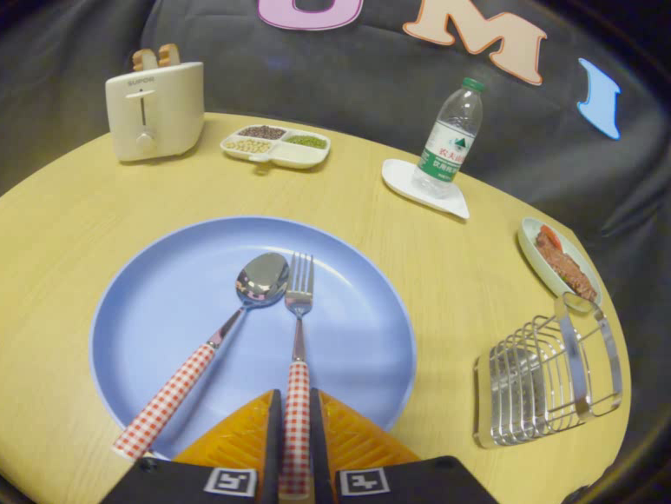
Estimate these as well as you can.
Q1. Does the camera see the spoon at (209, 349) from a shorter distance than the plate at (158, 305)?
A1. Yes.

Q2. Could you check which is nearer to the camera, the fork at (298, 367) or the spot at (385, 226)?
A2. The fork at (298, 367).

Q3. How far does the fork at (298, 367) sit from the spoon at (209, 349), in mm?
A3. 53 millimeters.

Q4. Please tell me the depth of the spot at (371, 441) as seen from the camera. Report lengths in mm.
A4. 83 millimeters.

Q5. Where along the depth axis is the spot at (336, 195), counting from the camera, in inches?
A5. 13.4 inches.

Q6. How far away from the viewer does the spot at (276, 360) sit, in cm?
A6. 16.8 centimeters.

